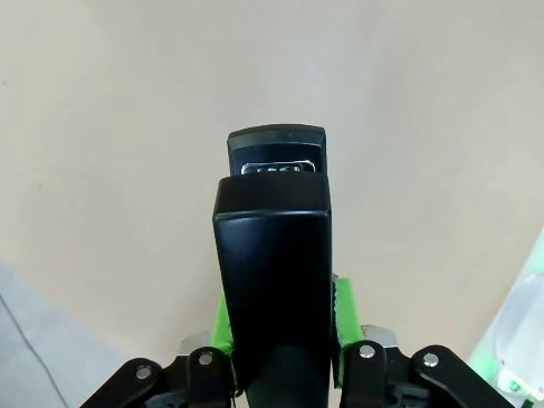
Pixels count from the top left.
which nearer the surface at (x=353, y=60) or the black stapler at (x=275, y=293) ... The black stapler at (x=275, y=293).
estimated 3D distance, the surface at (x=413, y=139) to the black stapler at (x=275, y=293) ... 9.0 in.
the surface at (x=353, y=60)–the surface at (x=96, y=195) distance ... 8.7 in.
